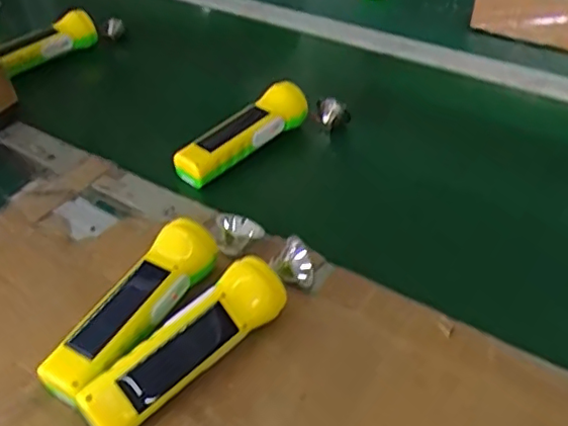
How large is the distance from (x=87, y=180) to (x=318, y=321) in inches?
12.17

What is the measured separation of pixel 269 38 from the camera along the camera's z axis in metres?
1.587

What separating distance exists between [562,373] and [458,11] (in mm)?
648

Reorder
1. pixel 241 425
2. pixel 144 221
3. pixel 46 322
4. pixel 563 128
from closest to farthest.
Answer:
pixel 241 425
pixel 46 322
pixel 144 221
pixel 563 128

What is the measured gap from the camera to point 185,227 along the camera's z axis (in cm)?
50.9

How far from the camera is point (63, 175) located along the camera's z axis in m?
0.665

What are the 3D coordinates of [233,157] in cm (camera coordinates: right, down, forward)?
(-5.3, -5.9, 64.6)

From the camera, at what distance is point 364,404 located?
0.431 meters

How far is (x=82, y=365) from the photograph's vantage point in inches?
17.02

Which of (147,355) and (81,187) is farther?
(81,187)

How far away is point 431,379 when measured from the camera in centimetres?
44.6

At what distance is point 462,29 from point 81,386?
2.420ft

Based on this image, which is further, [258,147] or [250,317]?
[258,147]

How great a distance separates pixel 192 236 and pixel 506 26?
59.7 cm

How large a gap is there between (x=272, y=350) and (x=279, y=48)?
4.348 ft

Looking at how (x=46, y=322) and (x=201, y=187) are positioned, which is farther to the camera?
(x=201, y=187)

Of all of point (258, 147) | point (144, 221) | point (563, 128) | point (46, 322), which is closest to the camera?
point (46, 322)

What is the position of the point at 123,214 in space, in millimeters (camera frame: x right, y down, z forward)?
(-157, 1, 600)

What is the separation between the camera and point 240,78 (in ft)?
5.179

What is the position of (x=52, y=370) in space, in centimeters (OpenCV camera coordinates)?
(-16.4, 11.2, 43.2)

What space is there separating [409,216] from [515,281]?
18.6 centimetres

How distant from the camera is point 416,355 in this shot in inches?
18.22

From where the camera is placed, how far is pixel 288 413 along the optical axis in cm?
42.7
